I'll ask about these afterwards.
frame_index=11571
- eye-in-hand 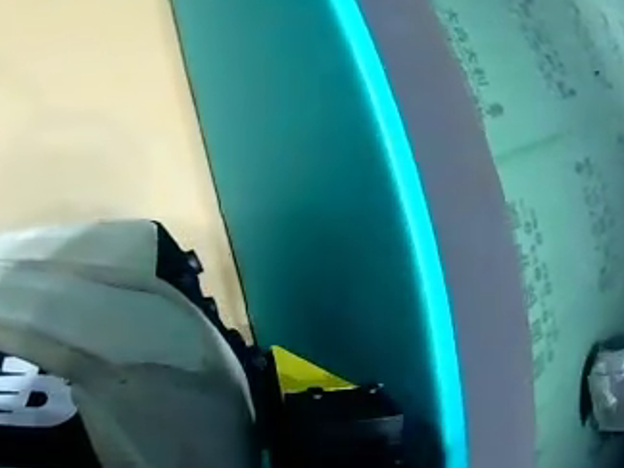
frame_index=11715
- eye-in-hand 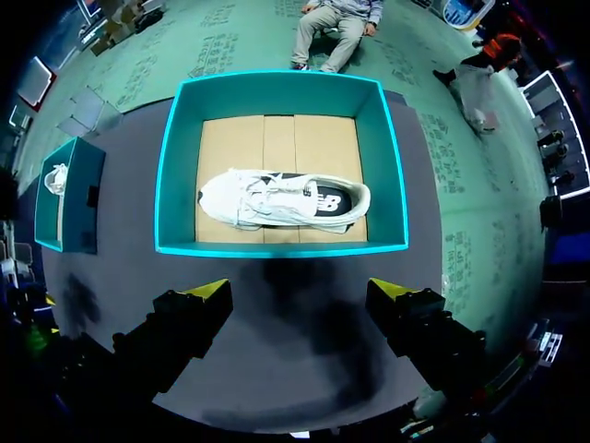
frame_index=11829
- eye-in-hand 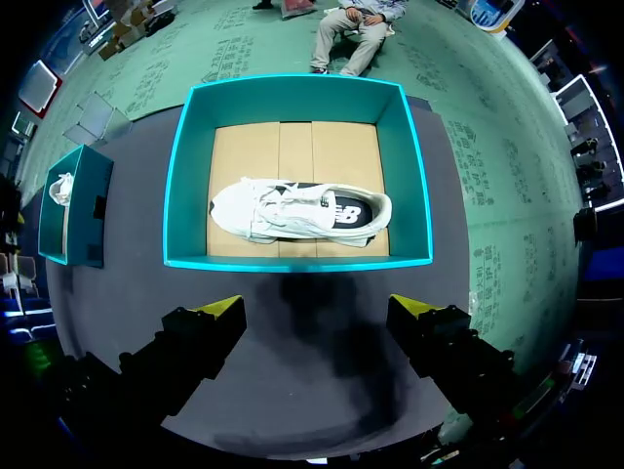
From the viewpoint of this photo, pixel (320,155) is 0.39 metres away.
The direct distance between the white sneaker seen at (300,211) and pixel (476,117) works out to 2.29 metres.
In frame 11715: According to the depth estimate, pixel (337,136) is 0.40 metres from the camera.
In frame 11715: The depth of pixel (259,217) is 0.29 metres.
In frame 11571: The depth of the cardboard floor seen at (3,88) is 0.15 metres.
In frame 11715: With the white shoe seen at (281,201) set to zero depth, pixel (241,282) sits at 0.07 metres.
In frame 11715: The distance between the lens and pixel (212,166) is 0.37 metres.
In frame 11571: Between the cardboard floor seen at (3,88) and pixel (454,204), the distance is 0.30 metres.
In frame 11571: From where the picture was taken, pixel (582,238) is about 1.80 metres away.
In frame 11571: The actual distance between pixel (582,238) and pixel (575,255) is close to 0.14 metres.
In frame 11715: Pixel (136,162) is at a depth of 0.36 metres.
